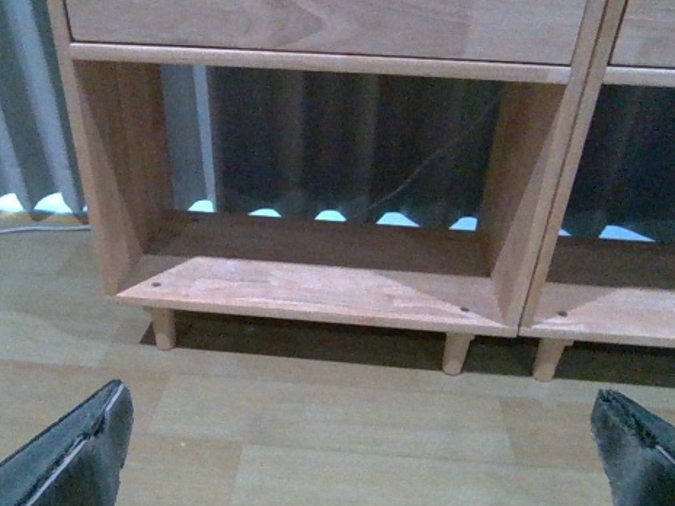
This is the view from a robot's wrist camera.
Identify whichever of the surface at (658, 223) and the surface at (271, 416) lies farther from the camera.
the surface at (658, 223)
Relative to the camera, is the surface at (413, 192) farther off than the wood floor located at (325, 495)?
yes
How far back from the lens is the surface at (437, 394)?
approximately 84.8 centimeters
Distance from camera: which is greater, the surface at (415, 413) or the surface at (661, 450)?
the surface at (415, 413)
dist the wood floor located at (325, 495) to the surface at (437, 394)?
approximately 24.2 centimeters
From the camera, how far is the surface at (269, 167)?
approximately 111.8 centimeters
From the surface at (271, 416), how far is the surface at (658, 223)?
approximately 81.9 centimeters
